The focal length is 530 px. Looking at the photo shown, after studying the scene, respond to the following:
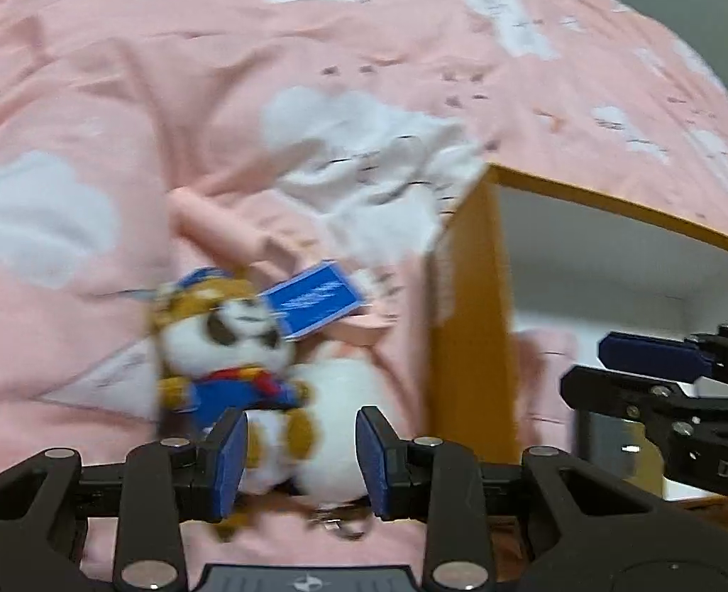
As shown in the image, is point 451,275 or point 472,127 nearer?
point 451,275

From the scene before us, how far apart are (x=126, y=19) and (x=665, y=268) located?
51.6 cm

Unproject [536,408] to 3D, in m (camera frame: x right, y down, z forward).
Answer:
(0.103, 0.066, 0.297)

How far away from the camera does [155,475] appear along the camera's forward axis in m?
0.08

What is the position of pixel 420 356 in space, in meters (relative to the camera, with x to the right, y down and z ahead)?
(0.041, 0.043, 0.378)

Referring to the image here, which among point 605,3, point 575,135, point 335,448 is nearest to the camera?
point 335,448

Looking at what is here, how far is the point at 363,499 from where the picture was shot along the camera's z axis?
29.9cm

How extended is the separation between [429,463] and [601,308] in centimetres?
39.9

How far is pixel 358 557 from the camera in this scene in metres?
0.29

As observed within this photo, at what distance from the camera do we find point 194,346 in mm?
243

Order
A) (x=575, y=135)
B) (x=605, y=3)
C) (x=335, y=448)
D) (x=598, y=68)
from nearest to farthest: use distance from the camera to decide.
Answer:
(x=335, y=448) → (x=575, y=135) → (x=598, y=68) → (x=605, y=3)

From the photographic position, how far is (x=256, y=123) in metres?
0.38

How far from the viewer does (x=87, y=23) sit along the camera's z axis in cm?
34.2

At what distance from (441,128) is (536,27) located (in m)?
0.54

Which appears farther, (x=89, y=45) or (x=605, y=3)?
(x=605, y=3)

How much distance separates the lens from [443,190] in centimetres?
44.4

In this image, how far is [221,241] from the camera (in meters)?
0.35

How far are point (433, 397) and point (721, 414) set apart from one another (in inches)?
8.78

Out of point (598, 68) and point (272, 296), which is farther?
point (598, 68)

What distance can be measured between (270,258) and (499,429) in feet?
0.56

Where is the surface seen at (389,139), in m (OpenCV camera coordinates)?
(0.023, -0.130, 0.429)

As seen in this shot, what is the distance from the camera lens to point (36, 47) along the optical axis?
1.084 feet

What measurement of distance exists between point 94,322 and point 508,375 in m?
0.21
